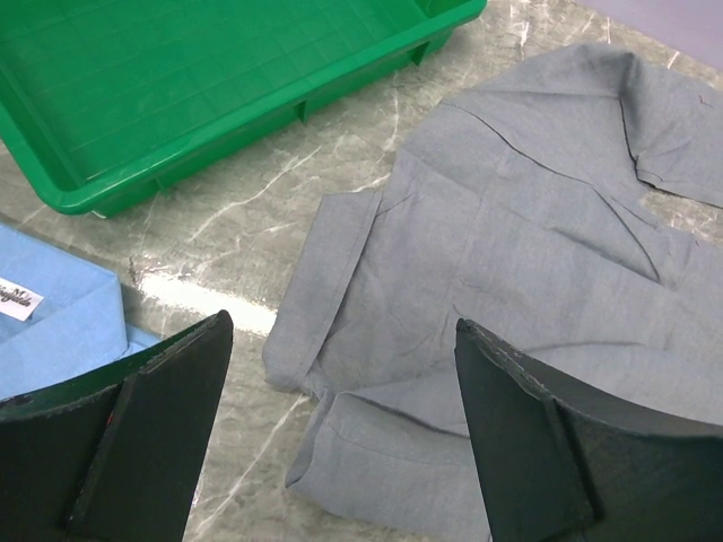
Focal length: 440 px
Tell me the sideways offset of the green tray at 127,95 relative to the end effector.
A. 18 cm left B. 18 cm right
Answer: A
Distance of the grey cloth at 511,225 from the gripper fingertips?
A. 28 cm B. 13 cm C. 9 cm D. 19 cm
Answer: A
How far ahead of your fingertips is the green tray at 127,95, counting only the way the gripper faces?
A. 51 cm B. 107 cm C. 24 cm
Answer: C
